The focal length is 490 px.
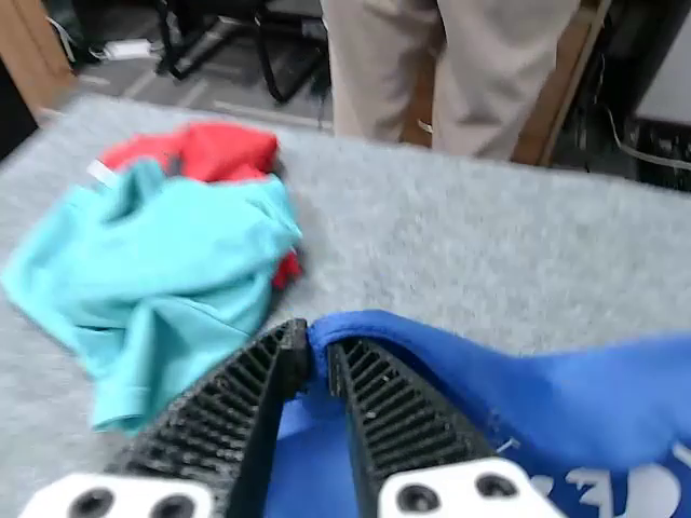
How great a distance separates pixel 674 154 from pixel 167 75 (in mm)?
1666

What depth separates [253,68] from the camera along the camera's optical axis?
72.67 inches

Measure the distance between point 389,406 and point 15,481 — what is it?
1.011ft

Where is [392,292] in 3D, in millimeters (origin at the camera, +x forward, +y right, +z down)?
(372, 46, 29)

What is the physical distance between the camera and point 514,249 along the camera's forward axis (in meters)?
0.39

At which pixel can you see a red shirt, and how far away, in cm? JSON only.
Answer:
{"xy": [217, 151], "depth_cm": 40.0}

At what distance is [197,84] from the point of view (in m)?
1.80

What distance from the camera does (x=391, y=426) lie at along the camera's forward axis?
0.09m

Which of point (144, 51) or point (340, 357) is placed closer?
point (340, 357)

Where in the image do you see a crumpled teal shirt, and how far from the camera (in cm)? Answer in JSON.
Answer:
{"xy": [163, 281], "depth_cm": 33.1}

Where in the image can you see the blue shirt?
(518,410)

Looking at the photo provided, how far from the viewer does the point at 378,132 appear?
735 millimetres

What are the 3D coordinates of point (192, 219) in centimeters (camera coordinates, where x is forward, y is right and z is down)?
(35.9, -10.2, -2.5)

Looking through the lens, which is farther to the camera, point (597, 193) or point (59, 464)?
point (597, 193)

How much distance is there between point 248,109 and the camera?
1.70 m

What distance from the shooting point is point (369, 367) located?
4.39 inches

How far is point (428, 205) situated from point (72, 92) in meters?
1.85

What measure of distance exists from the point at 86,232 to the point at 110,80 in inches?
68.72

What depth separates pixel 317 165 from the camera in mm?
472
